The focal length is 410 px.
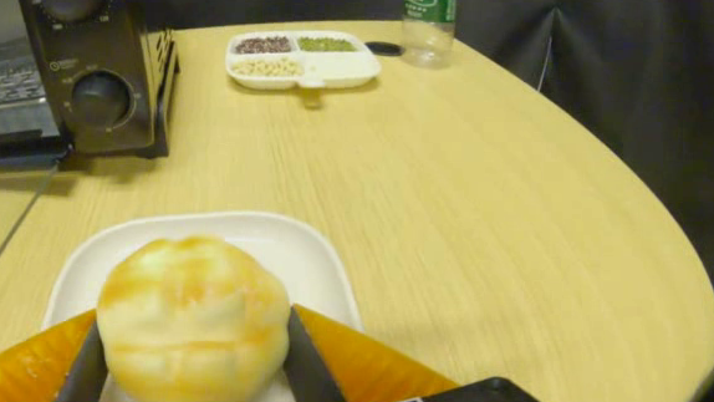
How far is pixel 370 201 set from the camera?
0.26 meters

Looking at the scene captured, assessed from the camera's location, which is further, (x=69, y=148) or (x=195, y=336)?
(x=69, y=148)

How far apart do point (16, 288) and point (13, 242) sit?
0.04m

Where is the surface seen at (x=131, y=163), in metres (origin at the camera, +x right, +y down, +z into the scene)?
(-0.161, -0.029, 0.252)

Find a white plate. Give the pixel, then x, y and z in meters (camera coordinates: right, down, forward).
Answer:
[317, 252], at (-0.020, 0.030, 0.208)

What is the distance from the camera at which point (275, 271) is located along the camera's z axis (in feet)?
0.65

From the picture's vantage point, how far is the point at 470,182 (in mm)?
287

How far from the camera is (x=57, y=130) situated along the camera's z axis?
21.1 centimetres

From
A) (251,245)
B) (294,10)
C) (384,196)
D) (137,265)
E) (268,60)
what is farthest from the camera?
(294,10)

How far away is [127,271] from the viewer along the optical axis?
11.2cm

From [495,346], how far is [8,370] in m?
0.20

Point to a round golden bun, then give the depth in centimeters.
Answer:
(192, 290), 11.1 centimeters

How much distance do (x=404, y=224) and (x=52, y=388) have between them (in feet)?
0.67

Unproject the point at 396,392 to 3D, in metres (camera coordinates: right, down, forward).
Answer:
(0.016, 0.058, 0.098)

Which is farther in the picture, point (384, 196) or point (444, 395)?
point (384, 196)

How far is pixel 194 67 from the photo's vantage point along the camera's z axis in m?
0.39

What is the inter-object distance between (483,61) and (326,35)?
214 mm

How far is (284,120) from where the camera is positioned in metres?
0.32

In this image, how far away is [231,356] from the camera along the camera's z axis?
0.11 metres
